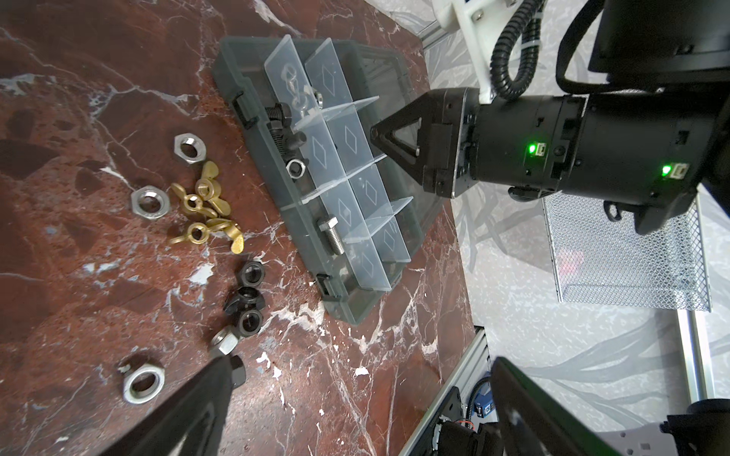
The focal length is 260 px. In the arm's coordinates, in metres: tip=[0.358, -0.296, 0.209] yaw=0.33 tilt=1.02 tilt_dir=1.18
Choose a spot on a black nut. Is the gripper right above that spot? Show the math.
Black nut: at (252, 274)
Where the gripper would land: (197, 326)
Error right in the image: about 0.041 m
Error up in the image: about 0.044 m
Image right, in the arm's axes = (cos(yaw), sin(yaw)) = (cos(0.33), sin(0.33)) = (0.946, 0.324)
Image up, in the arm's axes = (-sin(yaw), cos(yaw)) = (-0.324, 0.946)
Move = error right * image right + error up * image up = 0.041 * (0.946, 0.324) + 0.044 * (-0.324, 0.946) = (0.025, 0.055) m
Goal = tip + move = (0.358, -0.296) + (0.025, 0.055) = (0.383, -0.241) m
Distance to move = sqrt(0.025^2 + 0.055^2) = 0.060 m
Lined up (within 0.02 m)? 0.060 >= 0.02, so no
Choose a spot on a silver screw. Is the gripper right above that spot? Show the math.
Silver screw: at (328, 224)
Where the gripper would land: (197, 326)
Error right in the image: about 0.119 m
Error up in the image: about 0.102 m
Image right, in the arm's axes = (cos(yaw), sin(yaw)) = (cos(0.33), sin(0.33)) = (0.946, 0.324)
Image up, in the arm's axes = (-sin(yaw), cos(yaw)) = (-0.324, 0.946)
Move = error right * image right + error up * image up = 0.119 * (0.946, 0.324) + 0.102 * (-0.324, 0.946) = (0.080, 0.135) m
Goal = tip + move = (0.358, -0.296) + (0.080, 0.135) = (0.438, -0.161) m
Distance to move = sqrt(0.080^2 + 0.135^2) = 0.157 m
Lined up (within 0.02 m)? 0.157 >= 0.02, so no
